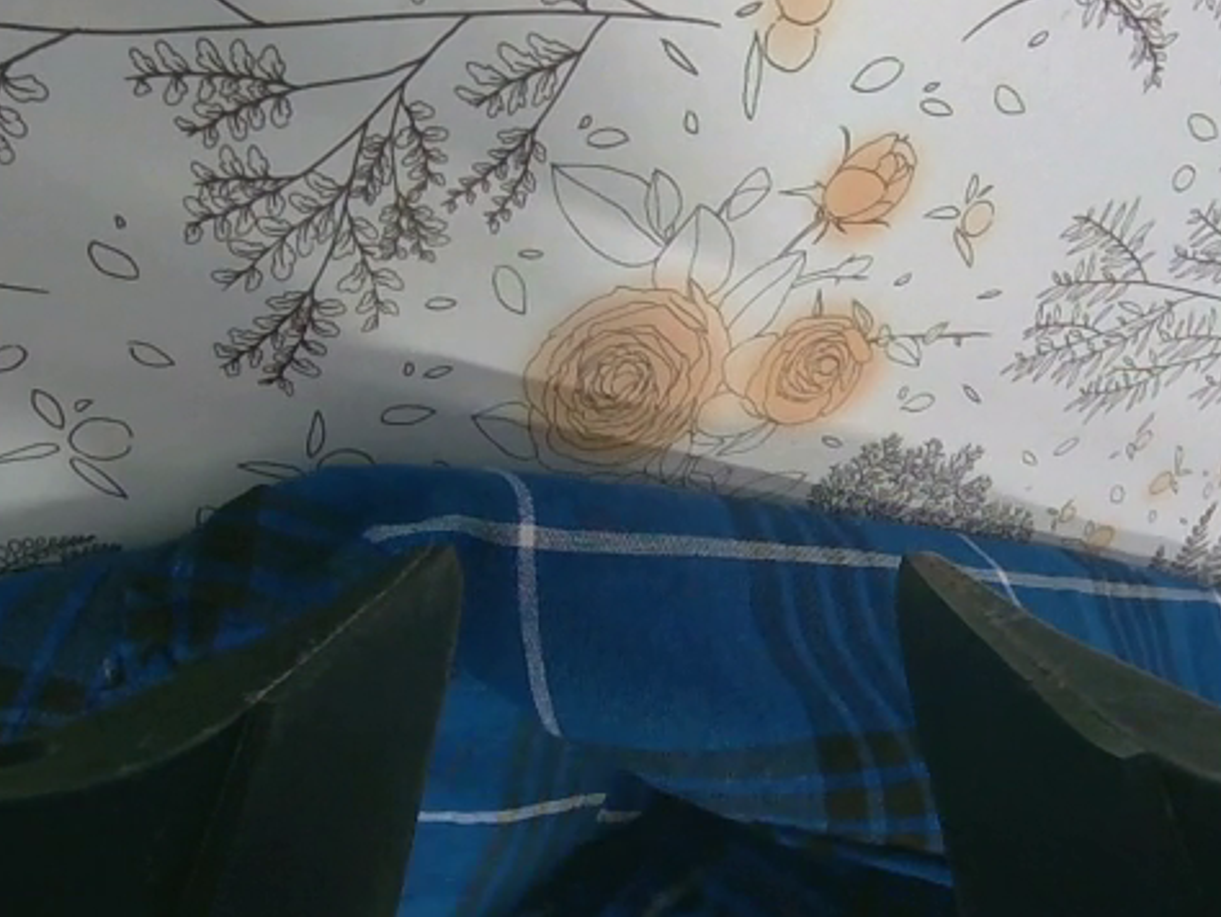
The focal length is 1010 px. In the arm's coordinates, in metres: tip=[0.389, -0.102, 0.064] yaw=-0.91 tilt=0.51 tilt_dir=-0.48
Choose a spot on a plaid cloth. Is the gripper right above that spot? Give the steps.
Plaid cloth: pixel (637, 745)
Going straight down, the gripper lands at: (558, 407)
Gap right in the picture: about -0.008 m (as if seen from straight overhead; perspective puts the point's pixel right of the landing spot)
Gap up in the picture: about -0.034 m
Picture right, in the arm's axes = (cos(yaw), sin(yaw)) = (cos(-0.91), sin(-0.91)) = (0.614, -0.790)
Picture up, in the arm's axes = (-sin(yaw), cos(yaw)) = (0.790, 0.614)
Move = gap right * picture right + gap up * picture up = -0.008 * (0.614, -0.790) + (-0.034) * (0.790, 0.614) = (-0.032, -0.015) m
New position = tip + move = (0.389, -0.102) + (-0.032, -0.015) = (0.357, -0.117) m
Length of the move = sqrt((-0.032)^2 + (-0.015)^2) = 0.035 m
Lined up (within 0.02 m)? 0.035 >= 0.02, so no
